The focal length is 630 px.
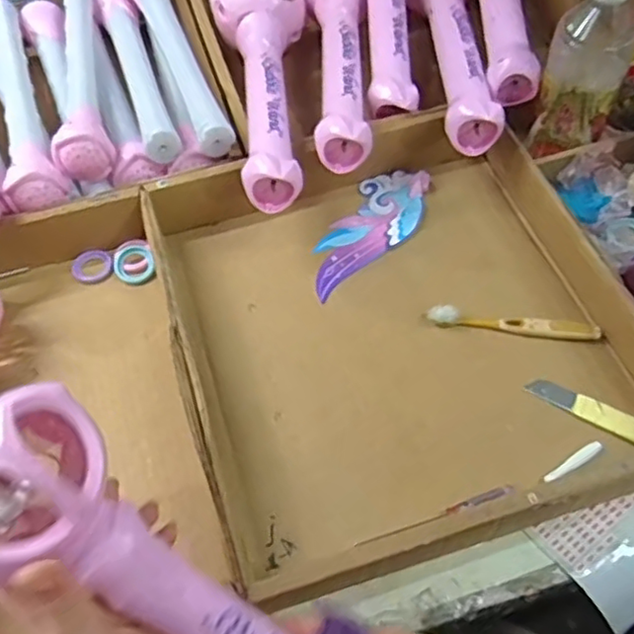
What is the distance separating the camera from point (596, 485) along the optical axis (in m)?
0.414

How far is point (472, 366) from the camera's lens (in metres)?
0.517

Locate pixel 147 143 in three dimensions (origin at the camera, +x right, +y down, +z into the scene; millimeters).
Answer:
(-155, -156, 586)

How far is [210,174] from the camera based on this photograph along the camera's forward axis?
23.19 inches

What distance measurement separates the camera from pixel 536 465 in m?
0.475

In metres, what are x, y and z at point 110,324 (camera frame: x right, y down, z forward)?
(-0.185, 0.008, 0.560)

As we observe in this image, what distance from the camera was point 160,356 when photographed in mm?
531

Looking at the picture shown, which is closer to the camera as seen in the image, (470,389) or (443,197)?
(470,389)

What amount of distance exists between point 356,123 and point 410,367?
0.215 metres

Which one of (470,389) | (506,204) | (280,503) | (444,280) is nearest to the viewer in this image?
(280,503)

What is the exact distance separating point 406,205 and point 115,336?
29.8 centimetres

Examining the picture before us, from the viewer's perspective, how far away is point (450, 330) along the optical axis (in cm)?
53.7

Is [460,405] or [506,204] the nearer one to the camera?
[460,405]

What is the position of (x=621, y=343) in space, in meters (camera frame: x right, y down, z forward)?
(0.242, 0.022, 0.509)

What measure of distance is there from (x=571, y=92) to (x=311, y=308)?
0.956 ft

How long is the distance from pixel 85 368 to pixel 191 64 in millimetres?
322

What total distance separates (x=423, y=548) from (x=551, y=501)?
91 mm

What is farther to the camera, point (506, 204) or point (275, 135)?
point (506, 204)

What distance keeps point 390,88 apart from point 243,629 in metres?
0.493

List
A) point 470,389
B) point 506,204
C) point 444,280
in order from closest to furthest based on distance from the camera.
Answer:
point 470,389 → point 444,280 → point 506,204

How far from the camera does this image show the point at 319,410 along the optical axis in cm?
50.3

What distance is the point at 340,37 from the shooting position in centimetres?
64.7

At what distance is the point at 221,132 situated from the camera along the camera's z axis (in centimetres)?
58.3
